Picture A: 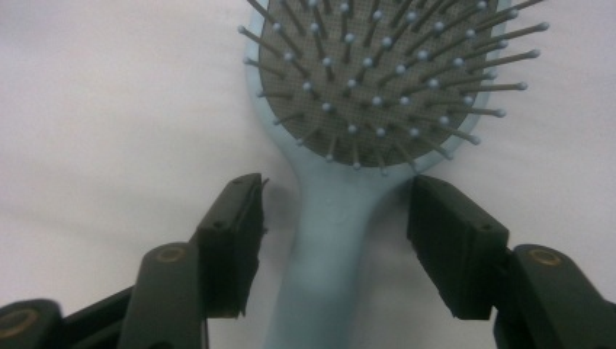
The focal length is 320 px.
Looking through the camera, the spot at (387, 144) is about 8.4cm away.
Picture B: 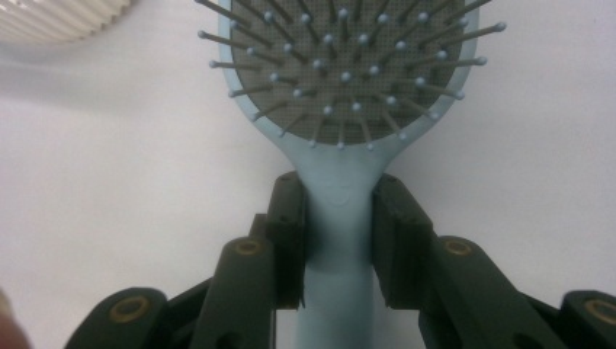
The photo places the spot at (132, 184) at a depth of 16.4cm.
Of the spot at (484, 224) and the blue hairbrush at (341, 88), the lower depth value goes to the blue hairbrush at (341, 88).
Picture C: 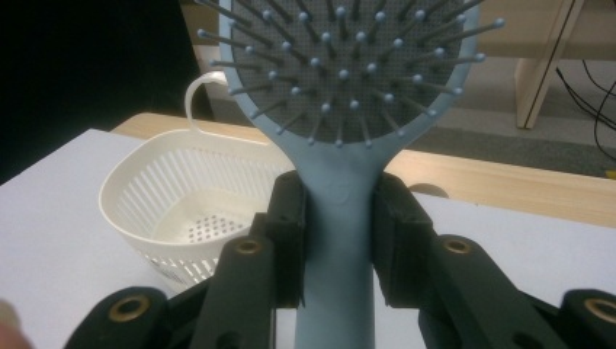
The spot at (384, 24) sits 7.7cm from the camera.
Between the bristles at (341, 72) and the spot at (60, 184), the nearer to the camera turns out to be the bristles at (341, 72).
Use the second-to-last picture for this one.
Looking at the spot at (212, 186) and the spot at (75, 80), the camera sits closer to the spot at (212, 186).
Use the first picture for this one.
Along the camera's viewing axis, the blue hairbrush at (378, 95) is 8.1cm out.
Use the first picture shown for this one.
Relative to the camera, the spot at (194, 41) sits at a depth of 11.1cm.
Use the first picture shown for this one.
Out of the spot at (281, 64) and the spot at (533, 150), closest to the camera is the spot at (281, 64).
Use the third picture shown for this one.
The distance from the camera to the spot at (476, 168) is 39.0cm.
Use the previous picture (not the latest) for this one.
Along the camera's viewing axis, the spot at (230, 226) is 15.1cm out.
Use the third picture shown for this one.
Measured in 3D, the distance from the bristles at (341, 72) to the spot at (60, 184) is 49.8cm.
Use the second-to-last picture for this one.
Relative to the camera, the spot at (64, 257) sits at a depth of 16.5cm.
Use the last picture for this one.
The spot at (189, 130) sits 29.4cm from the camera.
